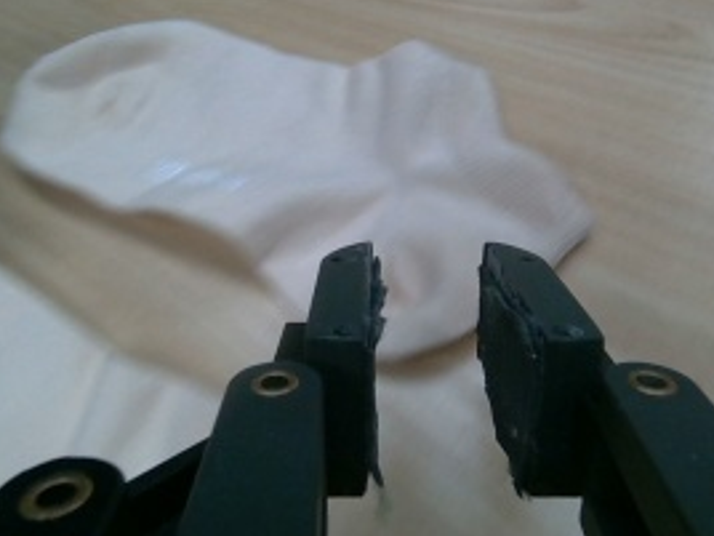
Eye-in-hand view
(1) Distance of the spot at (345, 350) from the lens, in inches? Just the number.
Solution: 2.9
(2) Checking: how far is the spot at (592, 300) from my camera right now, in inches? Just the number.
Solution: 5.4
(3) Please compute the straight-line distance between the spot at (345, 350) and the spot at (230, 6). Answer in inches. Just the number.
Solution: 7.8
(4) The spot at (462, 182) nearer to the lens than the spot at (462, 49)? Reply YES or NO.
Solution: YES
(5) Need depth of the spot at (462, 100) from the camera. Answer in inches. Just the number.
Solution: 7.1
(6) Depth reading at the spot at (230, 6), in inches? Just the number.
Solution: 9.0
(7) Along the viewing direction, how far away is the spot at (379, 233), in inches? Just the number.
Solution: 6.3
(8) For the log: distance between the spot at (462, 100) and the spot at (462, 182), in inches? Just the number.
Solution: 1.3
